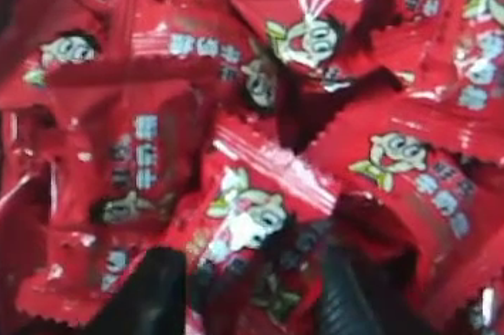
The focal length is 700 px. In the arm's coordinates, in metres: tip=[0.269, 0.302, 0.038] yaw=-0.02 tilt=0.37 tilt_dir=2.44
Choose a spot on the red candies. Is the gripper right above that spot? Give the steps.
Red candies: pixel (489, 39)
Where the gripper would land: (269, 274)
Error right in the image ≈ 0.036 m
Error up in the image ≈ 0.045 m
Image right, in the arm's axes = (cos(yaw), sin(yaw)) = (cos(-0.02), sin(-0.02)) = (1.000, -0.020)
Image up, in the arm's axes = (-sin(yaw), cos(yaw)) = (0.020, 1.000)
Move = error right × image right + error up × image up = 0.036 × (1.000, -0.020) + 0.045 × (0.020, 1.000) = (0.037, 0.044) m
Goal = tip + move = (0.269, 0.302) + (0.037, 0.044) = (0.306, 0.346) m
Length of the move = √(0.037² + 0.044²) = 0.057 m
Lined up (within 0.02 m)? 0.057 ≥ 0.02, so no
